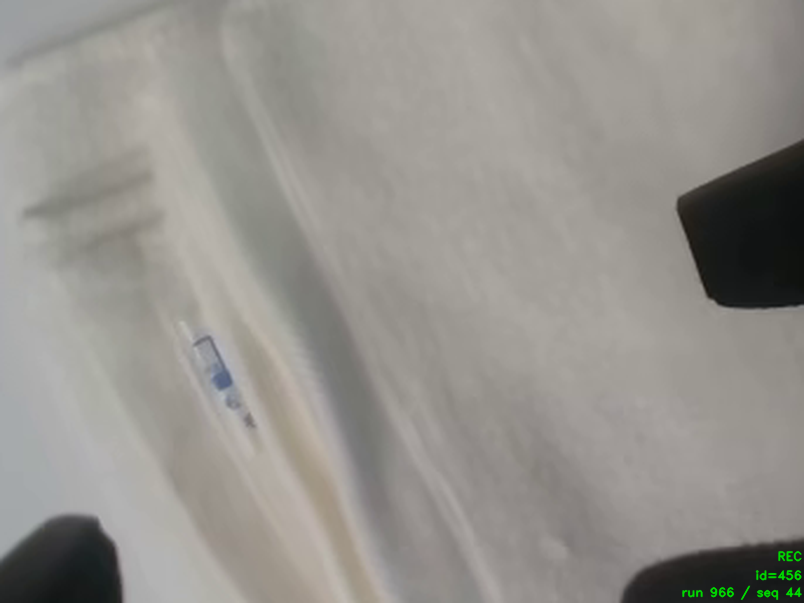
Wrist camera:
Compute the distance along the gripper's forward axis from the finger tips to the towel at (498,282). 0.163 m
